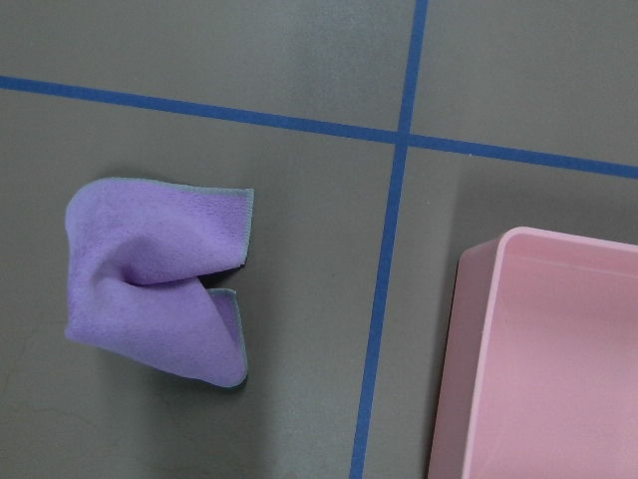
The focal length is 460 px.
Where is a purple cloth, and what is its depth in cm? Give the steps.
Position in the image: (155, 280)
Edge pixels: (153, 366), (160, 182)
Apparent size = sqrt((160 - 153)**2 + (366 - 182)**2) = 184 px
Real size ~ 14.0 cm
Depth = focal length * real size / apparent size = 460 * 14.0 / 184 = 35.0 cm
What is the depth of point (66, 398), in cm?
37.1
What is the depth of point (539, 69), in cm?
38.5
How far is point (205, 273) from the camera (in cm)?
35.3
